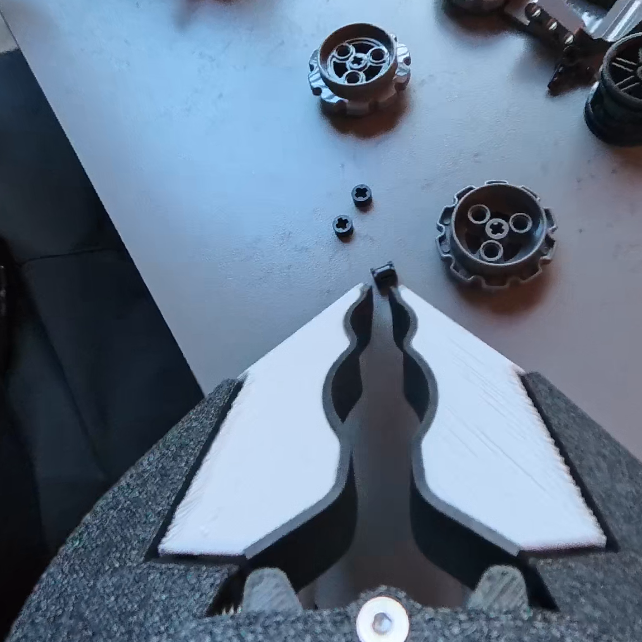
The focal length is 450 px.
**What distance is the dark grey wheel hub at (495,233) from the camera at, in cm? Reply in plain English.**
That's 14.6 cm.

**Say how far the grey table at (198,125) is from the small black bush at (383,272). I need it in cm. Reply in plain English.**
Approximately 10.5 cm.

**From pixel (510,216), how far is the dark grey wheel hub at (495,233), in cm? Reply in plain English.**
Estimated: 0.9 cm.

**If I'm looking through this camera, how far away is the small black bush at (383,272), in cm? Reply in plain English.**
About 15.4 cm.

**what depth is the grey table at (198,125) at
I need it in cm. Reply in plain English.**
Around 20.0 cm.

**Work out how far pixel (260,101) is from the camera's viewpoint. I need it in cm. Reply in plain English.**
Close to 19.6 cm.

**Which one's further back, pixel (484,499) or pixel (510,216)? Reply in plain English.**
Probably pixel (510,216).

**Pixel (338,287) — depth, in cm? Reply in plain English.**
16.2 cm.

